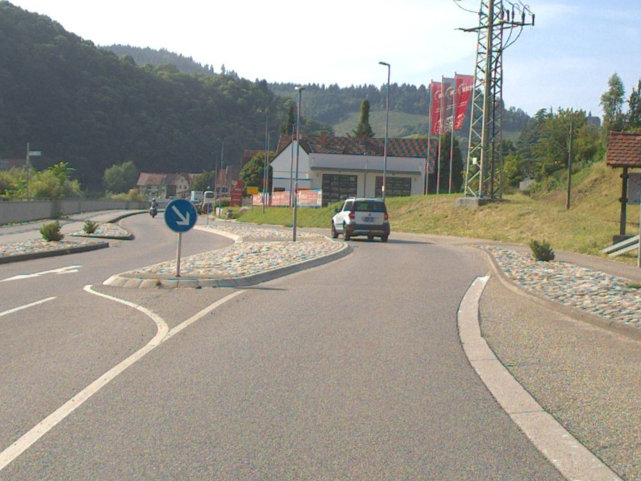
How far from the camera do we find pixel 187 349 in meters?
10.8

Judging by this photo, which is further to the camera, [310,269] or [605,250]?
[605,250]

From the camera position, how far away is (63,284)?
1895cm

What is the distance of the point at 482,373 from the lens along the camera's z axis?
9.34 meters

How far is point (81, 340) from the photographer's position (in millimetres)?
11424

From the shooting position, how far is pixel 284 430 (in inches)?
275

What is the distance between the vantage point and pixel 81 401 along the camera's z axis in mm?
7987

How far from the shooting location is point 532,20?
157 feet

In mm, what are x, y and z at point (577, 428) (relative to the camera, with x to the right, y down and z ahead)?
(1733, 1210, 6937)

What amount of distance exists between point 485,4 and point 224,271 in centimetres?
3317

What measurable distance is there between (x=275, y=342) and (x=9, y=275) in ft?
38.0

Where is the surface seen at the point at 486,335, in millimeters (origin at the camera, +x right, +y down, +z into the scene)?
(1891, 1030, 11726)

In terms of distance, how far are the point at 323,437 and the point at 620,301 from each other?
28.9 feet

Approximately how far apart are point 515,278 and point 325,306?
560cm

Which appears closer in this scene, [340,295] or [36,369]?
[36,369]

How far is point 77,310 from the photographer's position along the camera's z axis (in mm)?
14452

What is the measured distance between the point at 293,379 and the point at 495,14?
141 feet

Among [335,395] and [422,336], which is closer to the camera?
[335,395]

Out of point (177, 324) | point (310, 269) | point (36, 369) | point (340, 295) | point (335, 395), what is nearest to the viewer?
point (335, 395)

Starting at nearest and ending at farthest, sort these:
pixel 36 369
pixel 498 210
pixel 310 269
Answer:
pixel 36 369 < pixel 310 269 < pixel 498 210

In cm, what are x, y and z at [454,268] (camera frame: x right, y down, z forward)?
(306, 62, 2357)

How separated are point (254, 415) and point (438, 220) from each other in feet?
139

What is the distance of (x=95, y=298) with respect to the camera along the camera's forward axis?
16284mm
